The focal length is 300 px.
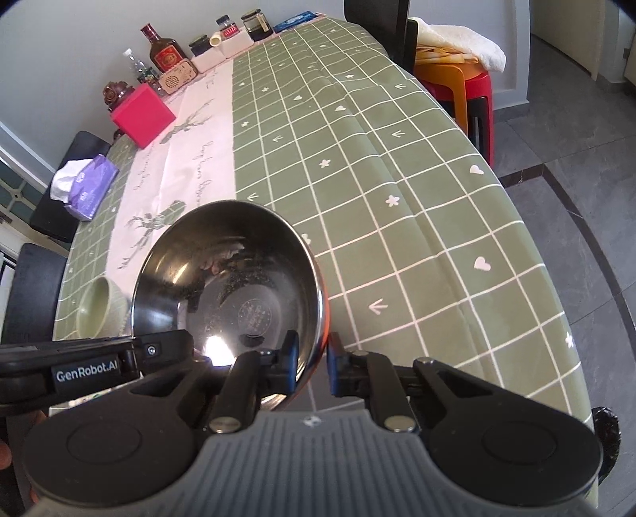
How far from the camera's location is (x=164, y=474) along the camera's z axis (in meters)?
0.038

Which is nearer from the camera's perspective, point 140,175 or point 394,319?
point 394,319

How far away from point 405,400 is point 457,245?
0.693 ft

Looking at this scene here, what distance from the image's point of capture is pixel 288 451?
48mm

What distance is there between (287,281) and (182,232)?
2.72 inches

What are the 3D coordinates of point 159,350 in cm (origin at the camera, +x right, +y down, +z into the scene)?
(-8.2, 4.4, 14.0)

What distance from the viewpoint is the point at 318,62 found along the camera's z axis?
1.561ft

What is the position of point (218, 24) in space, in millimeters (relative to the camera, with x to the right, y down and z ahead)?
(-285, -725, 632)

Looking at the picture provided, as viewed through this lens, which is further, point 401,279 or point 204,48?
point 204,48

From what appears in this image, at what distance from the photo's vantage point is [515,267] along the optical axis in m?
0.213

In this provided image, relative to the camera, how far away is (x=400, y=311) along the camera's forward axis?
0.237 m

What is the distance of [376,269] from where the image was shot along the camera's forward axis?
0.262 metres

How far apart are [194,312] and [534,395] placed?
0.254m

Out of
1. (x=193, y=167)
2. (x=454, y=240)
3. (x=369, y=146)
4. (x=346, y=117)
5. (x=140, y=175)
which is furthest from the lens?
(x=140, y=175)

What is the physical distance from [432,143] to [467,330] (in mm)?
211

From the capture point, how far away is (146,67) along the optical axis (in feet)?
2.229

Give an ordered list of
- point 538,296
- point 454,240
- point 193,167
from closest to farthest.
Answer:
point 538,296 → point 454,240 → point 193,167

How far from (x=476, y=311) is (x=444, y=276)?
41mm

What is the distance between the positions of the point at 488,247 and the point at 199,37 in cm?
95.1

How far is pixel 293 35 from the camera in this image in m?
0.609

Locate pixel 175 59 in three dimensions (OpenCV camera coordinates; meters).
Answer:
(-0.427, -0.643, 0.677)

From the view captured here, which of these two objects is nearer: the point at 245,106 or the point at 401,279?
the point at 401,279

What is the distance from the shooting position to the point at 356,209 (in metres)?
0.295
